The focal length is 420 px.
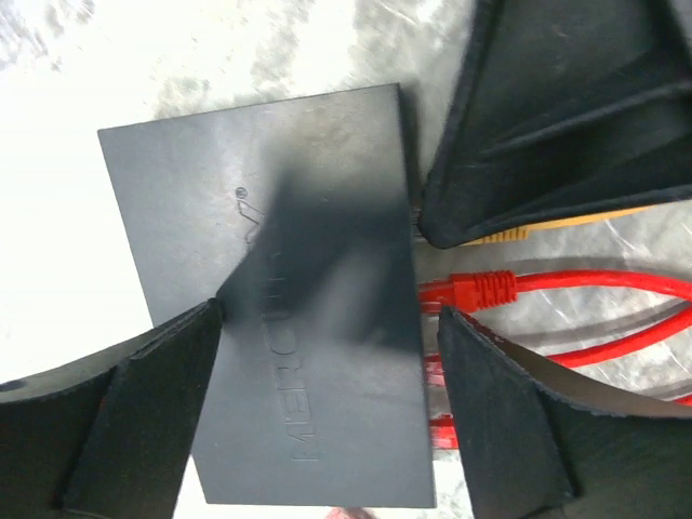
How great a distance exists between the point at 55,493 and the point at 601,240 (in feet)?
0.55

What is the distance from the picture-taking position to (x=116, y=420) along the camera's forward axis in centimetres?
8.3

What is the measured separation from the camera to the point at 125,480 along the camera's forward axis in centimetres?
8.7

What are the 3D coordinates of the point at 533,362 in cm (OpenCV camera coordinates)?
(4.1, 2.2, 9.2)

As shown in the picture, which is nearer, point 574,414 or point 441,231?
point 574,414

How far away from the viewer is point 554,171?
10.7 centimetres

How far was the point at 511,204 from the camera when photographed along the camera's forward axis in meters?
0.12

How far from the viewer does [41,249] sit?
0.18 m

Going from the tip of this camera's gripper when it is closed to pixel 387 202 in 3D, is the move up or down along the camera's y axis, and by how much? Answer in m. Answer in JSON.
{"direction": "up", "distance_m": 0.036}

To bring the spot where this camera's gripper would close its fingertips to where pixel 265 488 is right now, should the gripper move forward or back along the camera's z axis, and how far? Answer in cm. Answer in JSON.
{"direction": "forward", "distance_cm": 2.6}

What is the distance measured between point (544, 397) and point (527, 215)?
0.195 feet

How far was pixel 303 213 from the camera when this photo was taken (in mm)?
135

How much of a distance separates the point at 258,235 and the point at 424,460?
0.10 m

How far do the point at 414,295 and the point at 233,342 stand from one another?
0.07 m

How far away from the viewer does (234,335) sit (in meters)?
0.15

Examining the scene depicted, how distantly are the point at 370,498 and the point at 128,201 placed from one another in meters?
0.14

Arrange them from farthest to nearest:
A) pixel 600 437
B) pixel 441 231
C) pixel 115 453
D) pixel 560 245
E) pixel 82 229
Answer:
pixel 82 229 > pixel 560 245 > pixel 441 231 > pixel 115 453 > pixel 600 437

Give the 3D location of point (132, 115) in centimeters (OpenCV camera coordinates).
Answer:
(-8.1, -5.6, 16.0)

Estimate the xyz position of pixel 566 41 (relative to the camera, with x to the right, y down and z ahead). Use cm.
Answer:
(4.6, -4.6, 8.7)

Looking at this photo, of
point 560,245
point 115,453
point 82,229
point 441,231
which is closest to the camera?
point 115,453

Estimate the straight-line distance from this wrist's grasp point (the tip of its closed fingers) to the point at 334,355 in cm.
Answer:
1.5

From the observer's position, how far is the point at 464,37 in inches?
5.38

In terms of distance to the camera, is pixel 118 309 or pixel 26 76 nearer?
pixel 26 76

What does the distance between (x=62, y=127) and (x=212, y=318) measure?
10.2 cm

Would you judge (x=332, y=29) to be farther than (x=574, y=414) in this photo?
Yes

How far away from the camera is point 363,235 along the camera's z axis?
0.441 ft

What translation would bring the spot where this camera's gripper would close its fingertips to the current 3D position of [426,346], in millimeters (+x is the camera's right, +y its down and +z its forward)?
(39, 17, 23)
